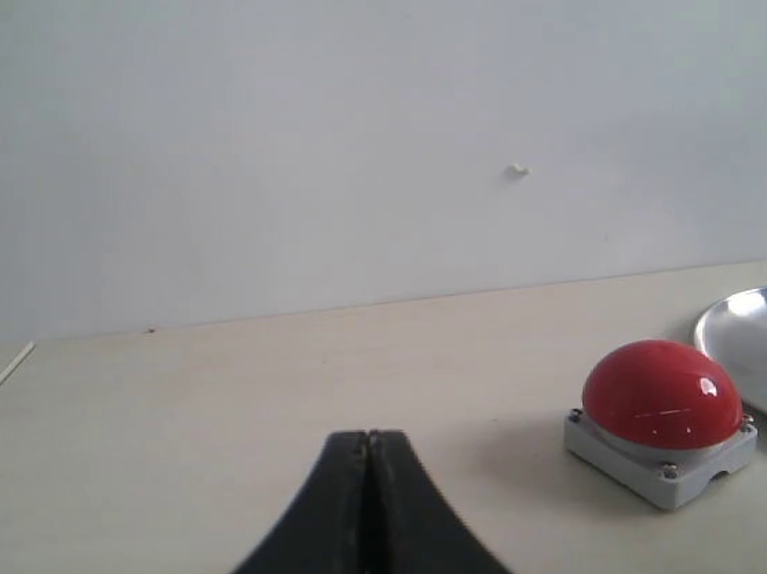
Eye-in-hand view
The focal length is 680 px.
Must the end effector translate rightward to align with the red button?
Yes
I want to know how far the red button is from the camera. A rough figure will do.
About 16 in.
